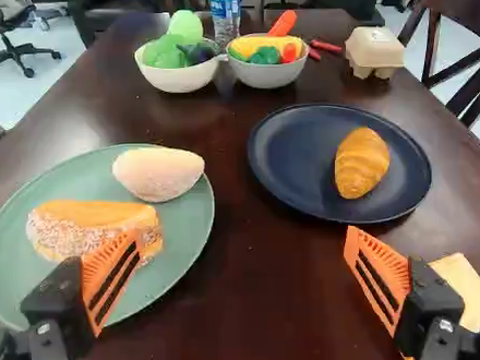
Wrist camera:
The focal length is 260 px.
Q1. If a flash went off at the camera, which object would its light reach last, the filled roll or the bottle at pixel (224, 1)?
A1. The bottle

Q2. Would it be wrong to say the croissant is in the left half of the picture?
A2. Yes

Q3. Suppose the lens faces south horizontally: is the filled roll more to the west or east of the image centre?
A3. East

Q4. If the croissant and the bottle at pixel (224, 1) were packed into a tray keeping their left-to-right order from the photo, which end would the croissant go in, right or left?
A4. Right

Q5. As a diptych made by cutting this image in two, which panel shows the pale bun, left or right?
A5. Left

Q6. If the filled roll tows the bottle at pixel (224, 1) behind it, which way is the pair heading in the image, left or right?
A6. Left

